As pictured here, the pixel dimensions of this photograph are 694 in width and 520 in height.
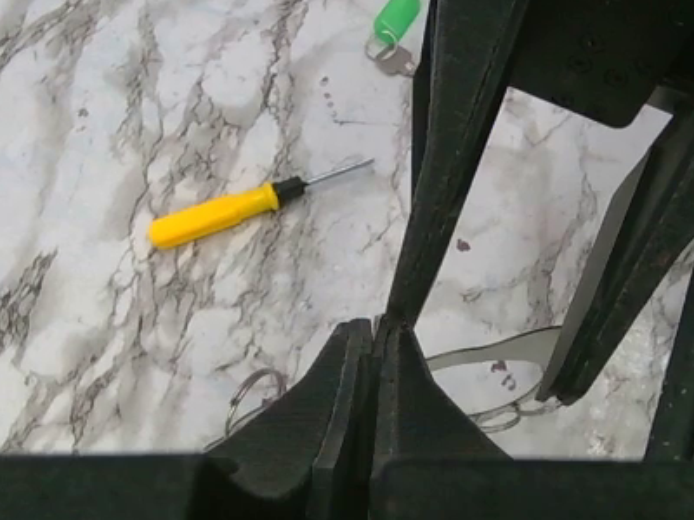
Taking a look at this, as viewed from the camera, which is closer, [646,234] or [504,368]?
[646,234]

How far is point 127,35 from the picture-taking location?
19.91 inches

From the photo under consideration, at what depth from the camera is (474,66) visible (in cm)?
13.0

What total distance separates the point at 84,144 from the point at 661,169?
0.418 meters

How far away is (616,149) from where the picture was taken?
0.443 m

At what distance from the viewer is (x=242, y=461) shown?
0.075m

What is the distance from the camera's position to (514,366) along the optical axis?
0.394 meters

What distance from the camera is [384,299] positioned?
1.364 ft

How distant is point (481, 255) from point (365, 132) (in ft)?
0.384

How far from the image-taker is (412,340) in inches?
5.05

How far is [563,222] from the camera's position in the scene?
1.398 feet

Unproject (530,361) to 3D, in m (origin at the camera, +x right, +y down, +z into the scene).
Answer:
(0.108, 0.060, 0.395)

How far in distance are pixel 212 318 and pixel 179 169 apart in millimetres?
108

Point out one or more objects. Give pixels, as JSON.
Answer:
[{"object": "band", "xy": [514, 352]}]

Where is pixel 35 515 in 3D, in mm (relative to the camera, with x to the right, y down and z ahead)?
(-15, 12, 33)

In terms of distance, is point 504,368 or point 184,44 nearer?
point 504,368
